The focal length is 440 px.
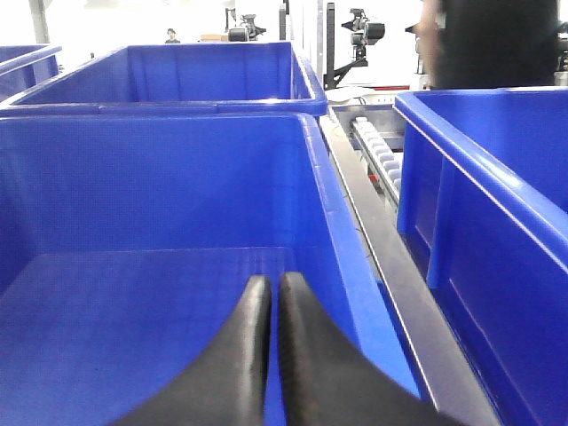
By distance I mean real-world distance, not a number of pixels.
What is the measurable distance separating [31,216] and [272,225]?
261 mm

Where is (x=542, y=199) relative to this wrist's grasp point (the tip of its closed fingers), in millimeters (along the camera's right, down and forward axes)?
(154, -27, 132)

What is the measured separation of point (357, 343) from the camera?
0.565 ft

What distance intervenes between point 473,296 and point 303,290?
11.80 inches

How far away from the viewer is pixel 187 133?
447 millimetres

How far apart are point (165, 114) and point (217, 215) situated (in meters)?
0.122

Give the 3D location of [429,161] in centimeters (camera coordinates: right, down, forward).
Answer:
(15.4, -3.2, 43.1)

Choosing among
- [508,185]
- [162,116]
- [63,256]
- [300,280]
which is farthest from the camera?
[63,256]

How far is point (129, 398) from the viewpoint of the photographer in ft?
1.065

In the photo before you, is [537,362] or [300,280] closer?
[300,280]

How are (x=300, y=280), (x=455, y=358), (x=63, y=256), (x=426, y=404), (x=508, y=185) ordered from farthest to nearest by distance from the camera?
(x=63, y=256) → (x=455, y=358) → (x=508, y=185) → (x=300, y=280) → (x=426, y=404)

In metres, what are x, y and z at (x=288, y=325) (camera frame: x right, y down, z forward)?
(0.004, 0.029, 0.096)

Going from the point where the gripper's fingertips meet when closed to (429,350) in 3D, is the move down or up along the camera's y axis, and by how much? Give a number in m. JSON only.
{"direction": "down", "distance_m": 0.091}

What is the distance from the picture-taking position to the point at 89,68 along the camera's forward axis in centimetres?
68.4

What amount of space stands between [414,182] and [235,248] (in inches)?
8.35

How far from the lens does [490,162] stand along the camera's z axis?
30.2 centimetres

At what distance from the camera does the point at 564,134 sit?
49.7 cm

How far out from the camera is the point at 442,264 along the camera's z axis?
1.342 ft

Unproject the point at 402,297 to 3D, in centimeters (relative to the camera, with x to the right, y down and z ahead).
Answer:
(11.8, 9.5, 40.0)

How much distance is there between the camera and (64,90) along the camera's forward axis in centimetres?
59.1

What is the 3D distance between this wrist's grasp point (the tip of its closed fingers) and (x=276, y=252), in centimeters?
37.1

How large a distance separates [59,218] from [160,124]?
158mm

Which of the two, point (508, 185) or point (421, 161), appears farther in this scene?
point (421, 161)

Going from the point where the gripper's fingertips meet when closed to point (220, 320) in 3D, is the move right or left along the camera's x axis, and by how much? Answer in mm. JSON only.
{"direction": "left", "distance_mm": 47}

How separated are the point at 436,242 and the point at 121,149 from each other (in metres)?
0.322

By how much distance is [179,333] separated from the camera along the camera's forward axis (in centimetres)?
38.4

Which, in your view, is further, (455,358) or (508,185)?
(455,358)
